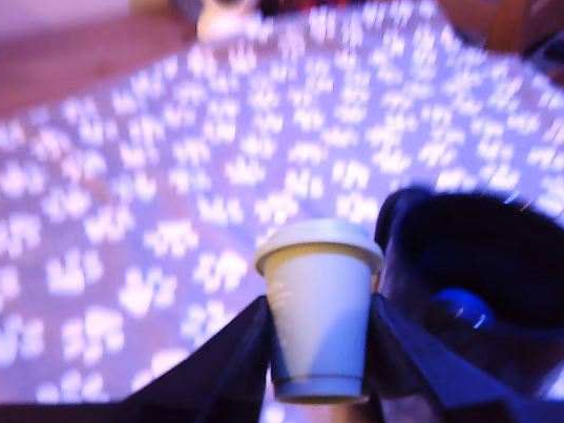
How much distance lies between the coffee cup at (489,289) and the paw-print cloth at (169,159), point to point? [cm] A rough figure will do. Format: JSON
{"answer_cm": 26}
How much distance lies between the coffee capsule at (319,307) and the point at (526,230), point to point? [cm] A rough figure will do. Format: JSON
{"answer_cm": 14}
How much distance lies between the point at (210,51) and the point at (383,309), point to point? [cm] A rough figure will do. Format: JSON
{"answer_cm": 48}
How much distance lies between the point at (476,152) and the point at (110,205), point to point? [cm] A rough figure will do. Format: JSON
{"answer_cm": 31}
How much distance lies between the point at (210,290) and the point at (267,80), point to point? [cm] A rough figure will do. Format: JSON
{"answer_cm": 29}
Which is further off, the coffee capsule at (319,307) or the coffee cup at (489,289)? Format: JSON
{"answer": "coffee cup"}
